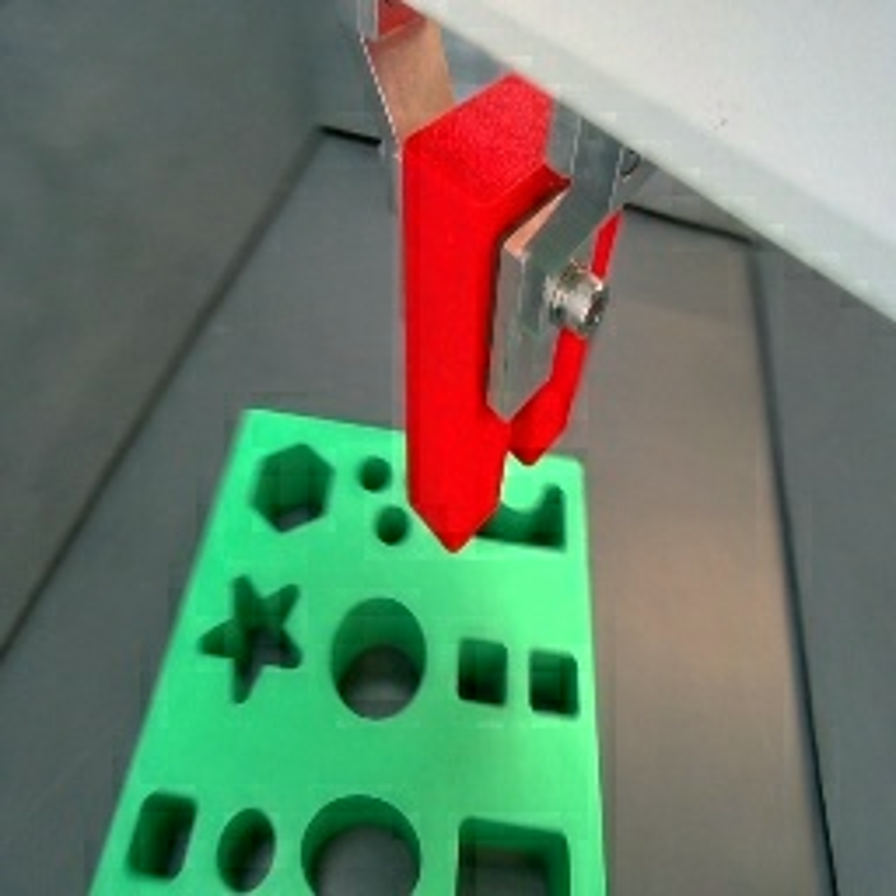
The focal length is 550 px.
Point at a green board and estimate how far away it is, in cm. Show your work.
Location: (330, 673)
Endpoints: (169, 654), (593, 654)
Span in pixels = 593 − 169 = 424 px
True span ≈ 23.1 cm
Depth = focal length × true span / span in pixels = 550 × 23.1 / 424 = 30.0 cm
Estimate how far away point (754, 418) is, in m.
0.469
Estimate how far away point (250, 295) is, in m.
0.503
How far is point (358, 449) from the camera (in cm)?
36.4
